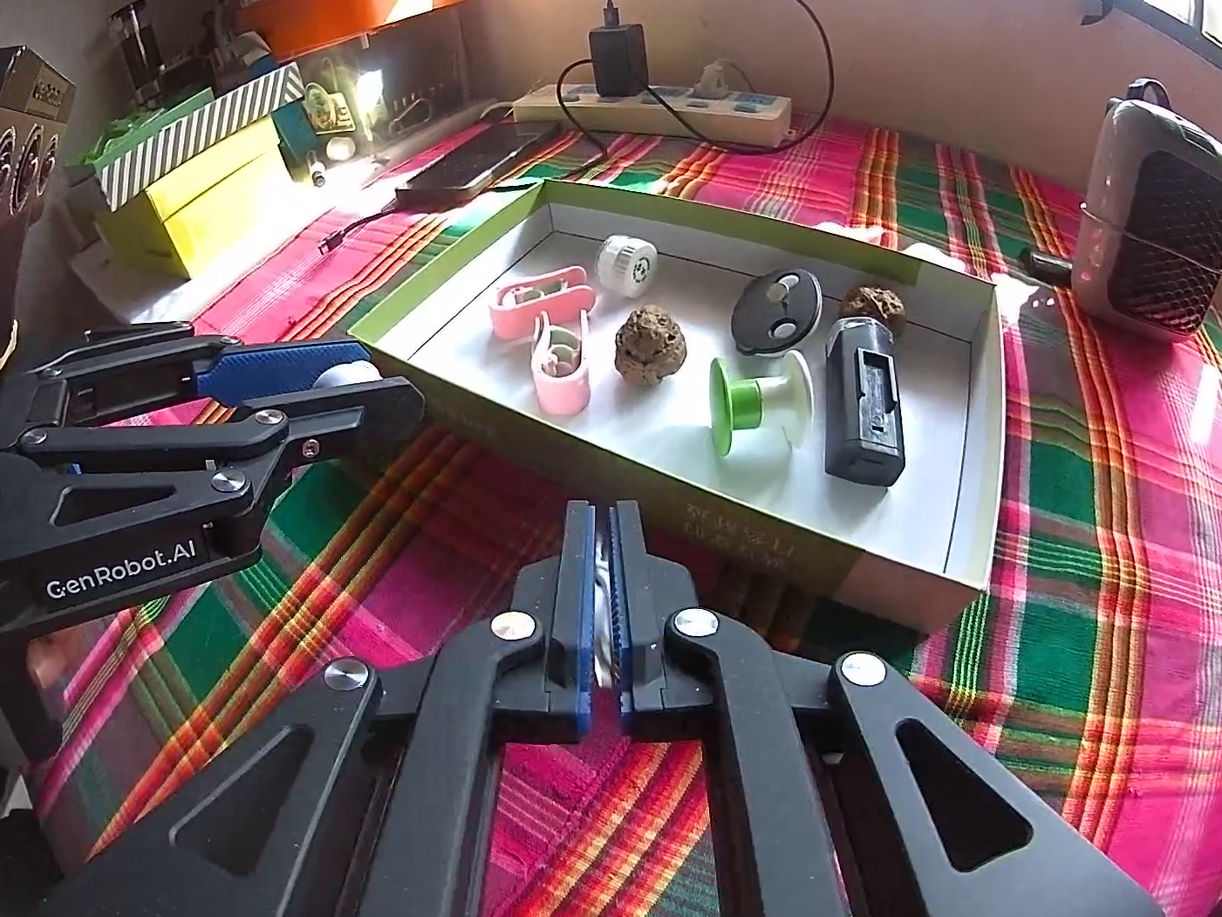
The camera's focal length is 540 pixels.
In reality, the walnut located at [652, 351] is 2.9 cm wide.
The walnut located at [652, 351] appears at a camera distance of 19.4 cm.
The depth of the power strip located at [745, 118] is 37.3 cm.
